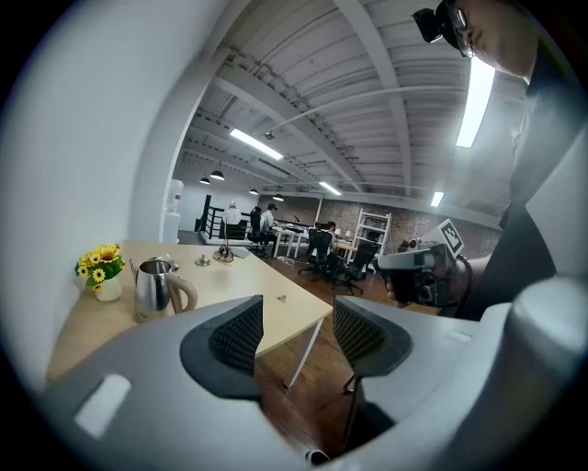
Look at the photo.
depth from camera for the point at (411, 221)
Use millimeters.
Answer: 3842mm
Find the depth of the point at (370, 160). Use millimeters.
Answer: 2938mm
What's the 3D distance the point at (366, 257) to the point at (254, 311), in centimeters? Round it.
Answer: 252cm
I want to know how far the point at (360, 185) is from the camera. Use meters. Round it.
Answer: 4.32m
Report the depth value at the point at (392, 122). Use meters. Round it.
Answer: 1.57m
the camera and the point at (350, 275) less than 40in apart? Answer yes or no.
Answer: No
